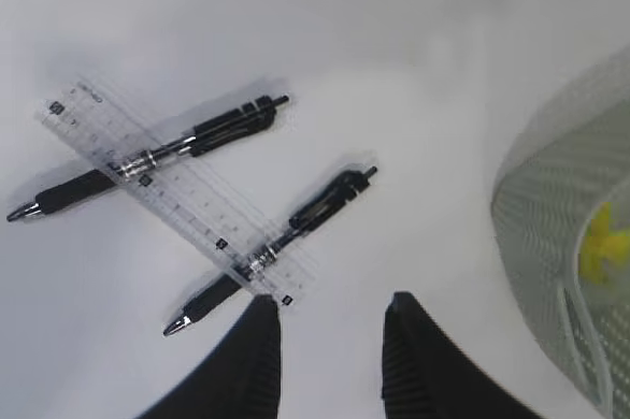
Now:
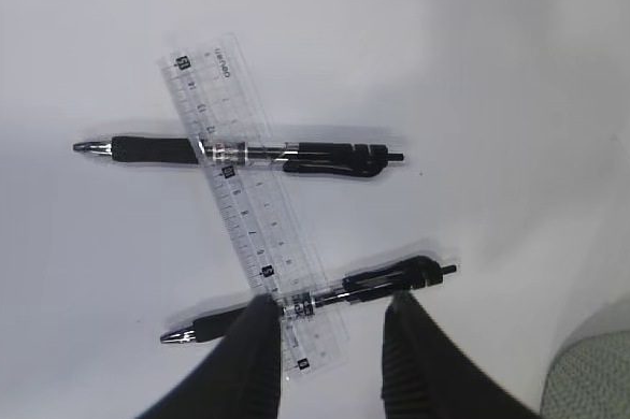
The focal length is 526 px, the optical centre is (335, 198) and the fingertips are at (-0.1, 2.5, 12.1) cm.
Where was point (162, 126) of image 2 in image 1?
[69, 168]
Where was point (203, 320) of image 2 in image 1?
[191, 305]
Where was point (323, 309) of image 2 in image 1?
[283, 252]
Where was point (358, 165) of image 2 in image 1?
[252, 124]
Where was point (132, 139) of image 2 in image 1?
[52, 190]
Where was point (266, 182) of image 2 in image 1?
[182, 173]
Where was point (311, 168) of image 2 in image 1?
[213, 144]
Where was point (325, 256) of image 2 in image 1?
[265, 207]
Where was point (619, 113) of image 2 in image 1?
out of view
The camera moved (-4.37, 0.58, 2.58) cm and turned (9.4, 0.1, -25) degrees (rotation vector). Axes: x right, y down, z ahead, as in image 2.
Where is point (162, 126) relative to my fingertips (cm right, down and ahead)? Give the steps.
Same point in image 1: (69, 168)
Lens distortion: small
Corrected for the turn = (69, 168) rotated by (-9.4, -0.1, 25) degrees = (90, 143)
Disparity in x = 90 − 162 = -72 px
Pixels from centre = 90 − 335 = -245 px
Depth = (focal length × move right − pixels from centre × move ahead) ÷ disparity = (526 × (-4.37) − (-245) × 2.58) ÷ (-72) = (-2298.62 − (-632.1)) ÷ (-72) = -1666.52 ÷ (-72) = 23.1 cm
Right of the camera = (x − centre x) × depth ÷ focal length = (162 − 335) × 23.1 ÷ 526 = -7.6 cm
Down from the camera = (y − centre y) × depth ÷ focal length = (126 − 198) × 23.1 ÷ 526 = -3.2 cm
From the fingertips = (right, down, depth) − fingertips = (-7.6, -3.2, 23.1) − (-0.1, 2.5, 12.1) = (-7.5, -5.7, 11.0) cm
Would the fingertips close on that exact spot? no
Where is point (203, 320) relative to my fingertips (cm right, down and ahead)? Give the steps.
Same point in image 1: (191, 305)
Lens distortion: small
Corrected for the turn = (191, 305) rotated by (-9.4, -0.1, 25) degrees = (133, 320)
Disparity in x = 133 − 203 = -70 px
Pixels from centre = 133 − 335 = -202 px
Depth = (focal length × move right − pixels from centre × move ahead) ÷ disparity = (526 × (-4.37) − (-202) × 2.58) ÷ (-70) = (-2298.62 − (-521.16)) ÷ (-70) = -1777.46 ÷ (-70) = 25.4 cm
Right of the camera = (x − centre x) × depth ÷ focal length = (203 − 335) × 25.4 ÷ 526 = -6.4 cm
Down from the camera = (y − centre y) × depth ÷ focal length = (320 − 198) × 25.4 ÷ 526 = 5.9 cm
From the fingertips = (right, down, depth) − fingertips = (-6.4, 5.9, 25.4) − (-0.1, 2.5, 12.1) = (-6.3, 3.4, 13.3) cm
Would the fingertips close on that exact spot? no
